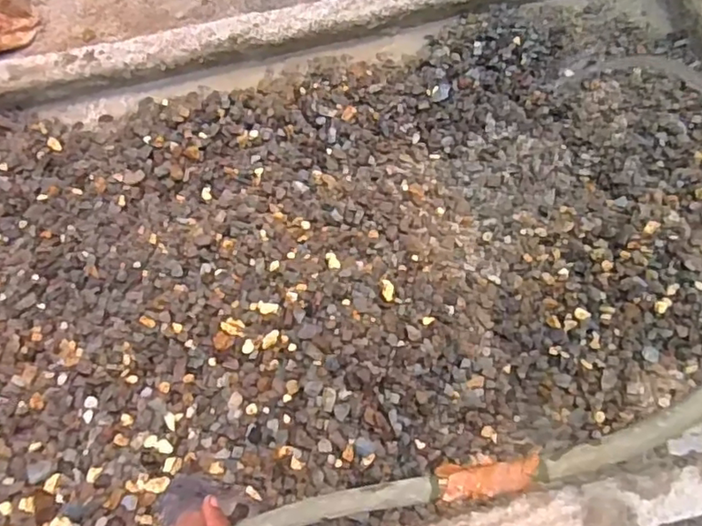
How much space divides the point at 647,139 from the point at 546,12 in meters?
0.38

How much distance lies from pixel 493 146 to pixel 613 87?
0.27m

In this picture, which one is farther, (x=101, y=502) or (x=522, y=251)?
(x=522, y=251)

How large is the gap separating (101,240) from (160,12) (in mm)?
790

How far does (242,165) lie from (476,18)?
60.6 cm

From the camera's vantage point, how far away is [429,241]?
1.16 meters

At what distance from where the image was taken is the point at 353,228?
1.18 meters

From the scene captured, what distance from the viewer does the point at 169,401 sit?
110.7cm

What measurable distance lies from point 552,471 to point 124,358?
0.90m

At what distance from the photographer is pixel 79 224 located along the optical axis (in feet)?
4.00

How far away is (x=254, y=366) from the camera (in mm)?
1117

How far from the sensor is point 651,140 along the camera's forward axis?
1151 millimetres

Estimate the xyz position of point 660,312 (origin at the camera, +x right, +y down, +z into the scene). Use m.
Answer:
(0.549, 0.087, 1.057)

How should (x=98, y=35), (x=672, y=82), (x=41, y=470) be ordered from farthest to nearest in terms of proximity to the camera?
(x=98, y=35), (x=672, y=82), (x=41, y=470)

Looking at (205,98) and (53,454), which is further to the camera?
(205,98)

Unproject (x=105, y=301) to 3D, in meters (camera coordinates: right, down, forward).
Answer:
(-0.468, 0.070, 1.171)

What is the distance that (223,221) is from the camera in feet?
3.90

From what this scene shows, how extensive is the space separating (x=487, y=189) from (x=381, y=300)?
1.051 ft

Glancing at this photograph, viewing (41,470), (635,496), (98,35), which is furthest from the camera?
(98,35)

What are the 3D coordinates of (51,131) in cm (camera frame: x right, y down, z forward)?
(-64.5, -28.7, 128.7)

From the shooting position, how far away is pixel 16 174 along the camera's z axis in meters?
1.23

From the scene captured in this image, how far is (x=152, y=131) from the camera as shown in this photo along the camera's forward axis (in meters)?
1.26
